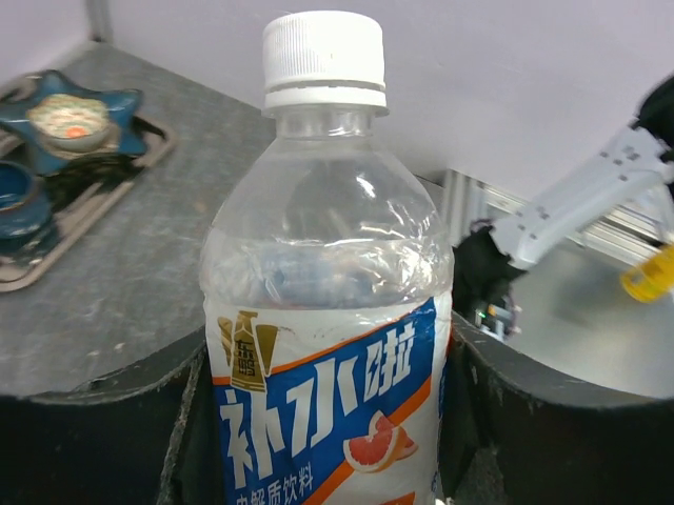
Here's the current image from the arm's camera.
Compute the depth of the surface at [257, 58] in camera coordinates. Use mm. 751 millimeters
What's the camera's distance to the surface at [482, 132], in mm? 754 millimeters
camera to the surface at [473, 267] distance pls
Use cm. 53.9 centimeters
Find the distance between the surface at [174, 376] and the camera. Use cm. 7.9 centimeters
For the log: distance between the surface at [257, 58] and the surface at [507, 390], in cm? 80.1 centimeters
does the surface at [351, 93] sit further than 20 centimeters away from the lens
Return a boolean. false
